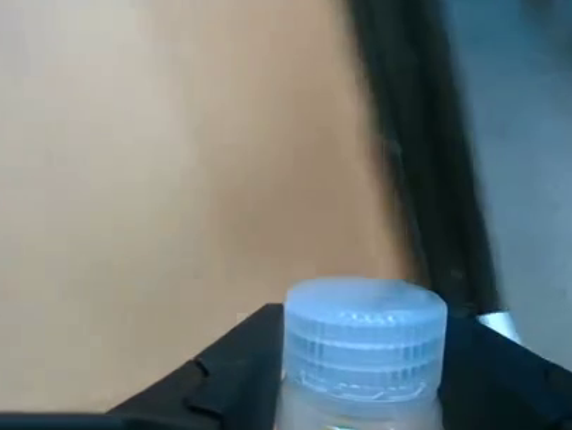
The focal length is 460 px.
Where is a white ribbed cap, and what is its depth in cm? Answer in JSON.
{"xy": [364, 323], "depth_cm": 8.1}
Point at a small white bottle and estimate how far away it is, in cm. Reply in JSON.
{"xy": [359, 429], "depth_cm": 8.4}
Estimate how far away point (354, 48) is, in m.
0.127
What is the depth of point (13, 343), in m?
0.151
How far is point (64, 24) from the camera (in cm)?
12.6
